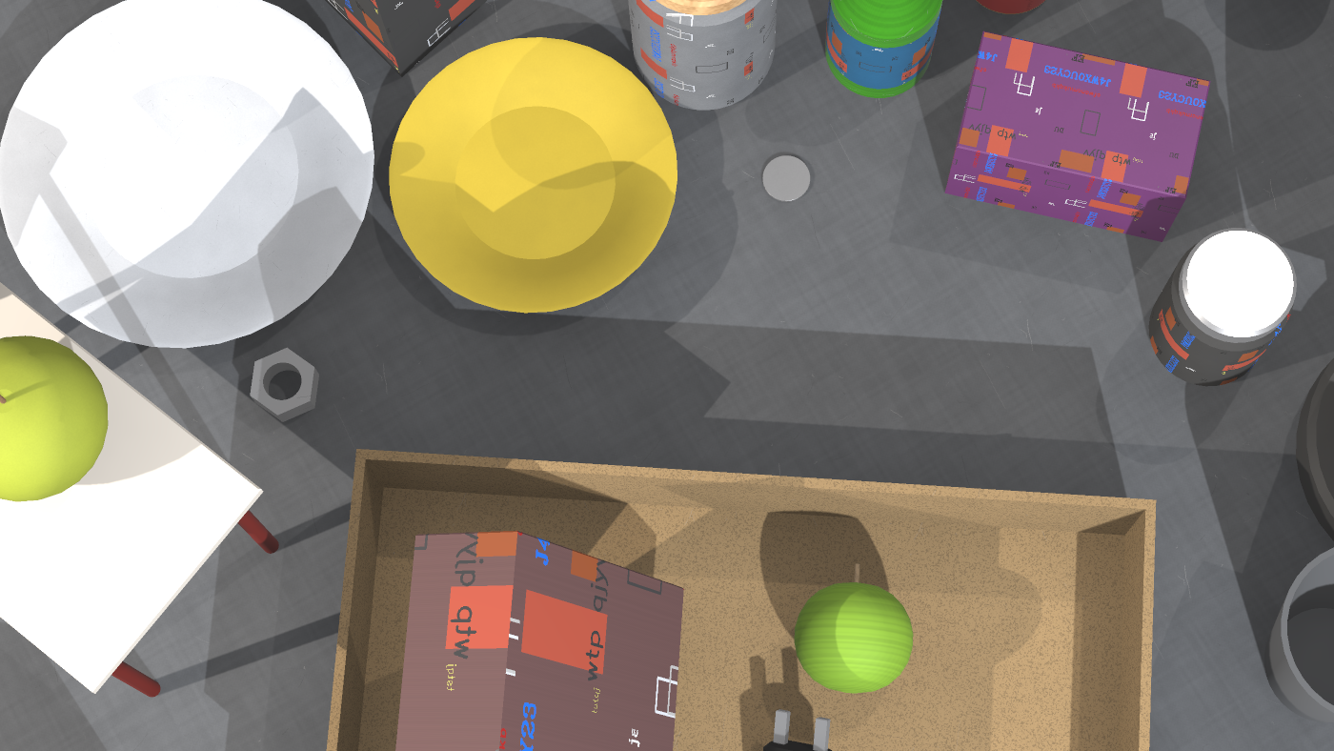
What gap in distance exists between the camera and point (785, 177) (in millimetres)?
1447

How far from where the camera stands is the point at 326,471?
1.42 meters

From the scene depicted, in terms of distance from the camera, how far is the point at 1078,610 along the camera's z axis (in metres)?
1.39

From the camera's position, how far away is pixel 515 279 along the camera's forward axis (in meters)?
1.43

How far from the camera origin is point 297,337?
1435 millimetres

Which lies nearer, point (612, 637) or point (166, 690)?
point (612, 637)

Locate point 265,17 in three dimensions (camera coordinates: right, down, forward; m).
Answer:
(-0.219, -0.195, 1.457)

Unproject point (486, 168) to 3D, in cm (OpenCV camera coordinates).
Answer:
(-9.8, -11.3, 145.1)

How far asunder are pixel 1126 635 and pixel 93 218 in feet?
1.95

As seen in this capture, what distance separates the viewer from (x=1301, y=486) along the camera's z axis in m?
1.40

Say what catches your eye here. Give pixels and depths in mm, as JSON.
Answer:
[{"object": "box", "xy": [1078, 136], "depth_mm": 1368}, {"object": "plate", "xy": [186, 170], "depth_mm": 1454}]

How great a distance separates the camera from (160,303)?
1.43 m

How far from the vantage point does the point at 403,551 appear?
140.3cm

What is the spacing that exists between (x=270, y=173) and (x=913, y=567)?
0.41 metres

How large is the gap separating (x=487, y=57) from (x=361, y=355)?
0.576ft

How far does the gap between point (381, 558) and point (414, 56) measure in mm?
276

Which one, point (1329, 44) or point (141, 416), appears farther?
point (1329, 44)
